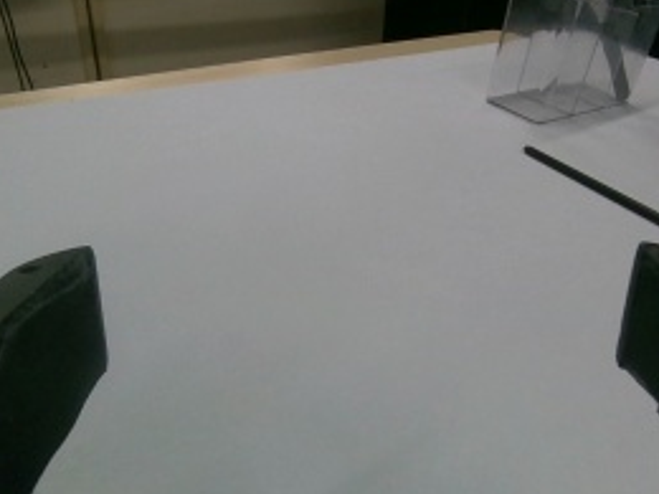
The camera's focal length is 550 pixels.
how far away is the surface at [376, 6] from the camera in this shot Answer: about 1.848 metres
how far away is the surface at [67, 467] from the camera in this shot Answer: about 0.175 metres
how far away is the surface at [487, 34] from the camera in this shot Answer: about 0.756 metres
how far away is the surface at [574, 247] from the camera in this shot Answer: about 0.303 metres
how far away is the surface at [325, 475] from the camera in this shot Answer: about 0.183 metres
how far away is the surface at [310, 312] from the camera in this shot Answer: about 0.244 metres
